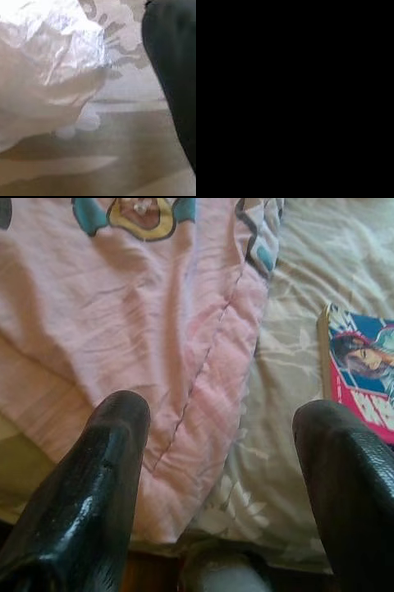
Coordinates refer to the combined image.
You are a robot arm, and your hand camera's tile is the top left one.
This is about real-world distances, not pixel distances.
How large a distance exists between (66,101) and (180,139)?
1.39 inches

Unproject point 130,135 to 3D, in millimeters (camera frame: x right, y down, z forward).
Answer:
(9, 11, 124)

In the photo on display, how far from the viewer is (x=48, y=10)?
109mm

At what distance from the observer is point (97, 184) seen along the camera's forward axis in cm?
12.4

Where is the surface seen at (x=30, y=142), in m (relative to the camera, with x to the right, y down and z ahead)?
(-0.021, 0.014, 0.124)

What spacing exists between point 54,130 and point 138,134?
0.084 feet

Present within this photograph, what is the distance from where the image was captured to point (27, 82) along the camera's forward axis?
109mm

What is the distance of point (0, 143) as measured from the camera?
12.0 cm

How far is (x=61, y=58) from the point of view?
110 mm

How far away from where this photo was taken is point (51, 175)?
12.3 cm

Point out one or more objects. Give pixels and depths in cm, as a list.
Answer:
- crumpled white paper ball [19,60]: 10.7 cm

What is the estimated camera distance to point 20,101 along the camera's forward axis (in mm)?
112

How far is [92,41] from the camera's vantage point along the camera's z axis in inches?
4.49
